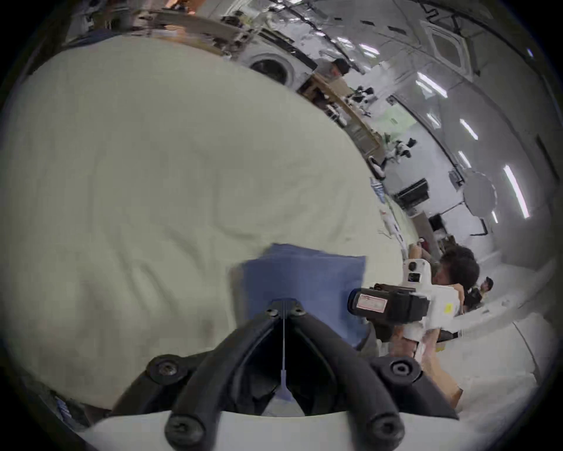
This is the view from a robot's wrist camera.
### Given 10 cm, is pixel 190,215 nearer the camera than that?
no

